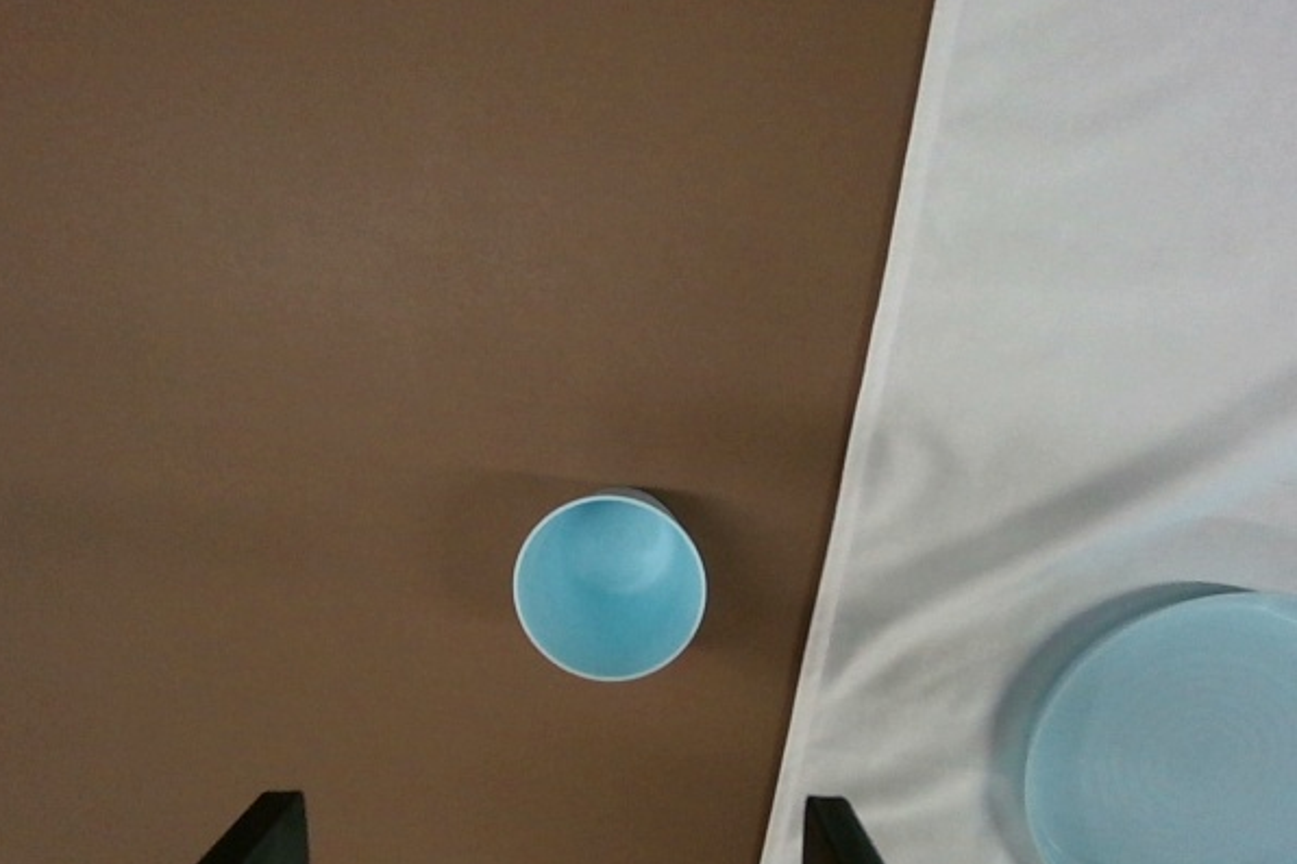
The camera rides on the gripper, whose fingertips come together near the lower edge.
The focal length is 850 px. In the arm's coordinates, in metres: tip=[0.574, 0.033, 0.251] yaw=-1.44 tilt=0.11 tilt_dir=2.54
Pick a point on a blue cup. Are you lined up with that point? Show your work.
Blue cup: pixel (608, 571)
Going straight down, the gripper lands at: (623, 564)
Offset right in the picture ~ -0.008 m
Offset up in the picture ~ -0.004 m
Picture right, in the arm's axes = (cos(yaw), sin(yaw)) = (cos(-1.44), sin(-1.44)) = (0.130, -0.991)
Picture up, in the arm's axes = (-sin(yaw), cos(yaw)) = (0.991, 0.130)
Move = offset right * picture right + offset up * picture up = -0.008 * (0.130, -0.991) + (-0.004) * (0.991, 0.130) = (-0.005, 0.007) m
Goal = tip + move = (0.574, 0.033) + (-0.005, 0.007) = (0.569, 0.040) m
Length of the move = sqrt((-0.005)**2 + 0.007**2) = 0.009 m
Lined up (within 0.02 m)? 0.009 < 0.02, so yes
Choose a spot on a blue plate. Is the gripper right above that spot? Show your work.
Blue plate: pixel (1163, 738)
Going straight down, the gripper lands at: (623, 564)
Offset right in the picture ~ 0.266 m
Offset up in the picture ~ -0.092 m
Picture right, in the arm's axes = (cos(yaw), sin(yaw)) = (cos(-1.44), sin(-1.44)) = (0.130, -0.991)
Picture up, in the arm's axes = (-sin(yaw), cos(yaw)) = (0.991, 0.130)
Move = offset right * picture right + offset up * picture up = 0.266 * (0.130, -0.991) + (-0.092) * (0.991, 0.130) = (-0.057, -0.276) m
Goal = tip + move = (0.574, 0.033) + (-0.057, -0.276) = (0.517, -0.243) m
Length of the move = sqrt((-0.057)**2 + (-0.276)**2) = 0.282 m
Lined up (within 0.02 m)? 0.282 >= 0.02, so no
